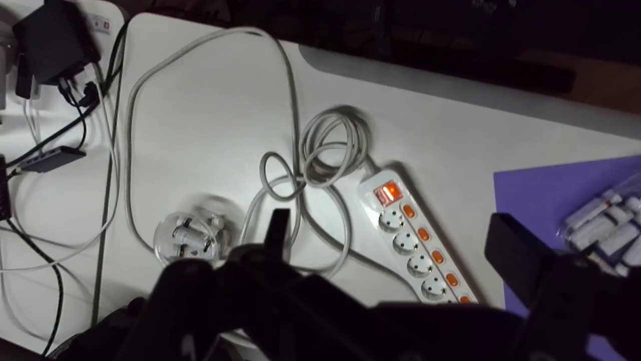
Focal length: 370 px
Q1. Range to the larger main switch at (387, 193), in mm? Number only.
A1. 561

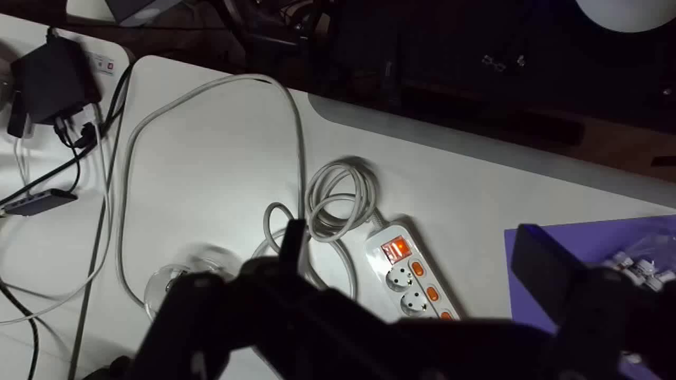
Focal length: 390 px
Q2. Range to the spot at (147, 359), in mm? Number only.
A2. 81

